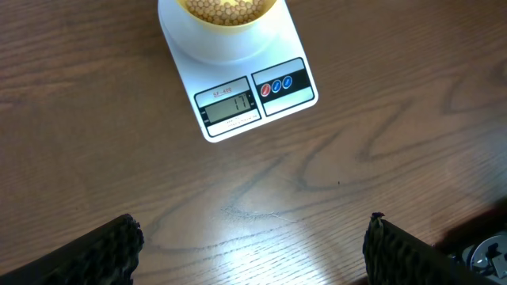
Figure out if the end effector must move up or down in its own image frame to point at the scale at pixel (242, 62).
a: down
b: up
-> b
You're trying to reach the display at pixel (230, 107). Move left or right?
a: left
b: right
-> a
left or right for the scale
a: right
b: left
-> b
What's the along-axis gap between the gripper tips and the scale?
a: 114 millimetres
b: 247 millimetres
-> b
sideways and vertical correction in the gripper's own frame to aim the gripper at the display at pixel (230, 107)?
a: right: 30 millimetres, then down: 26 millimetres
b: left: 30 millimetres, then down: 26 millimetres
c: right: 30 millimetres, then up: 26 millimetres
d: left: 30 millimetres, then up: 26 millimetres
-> b
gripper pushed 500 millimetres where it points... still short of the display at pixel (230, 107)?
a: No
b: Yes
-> a
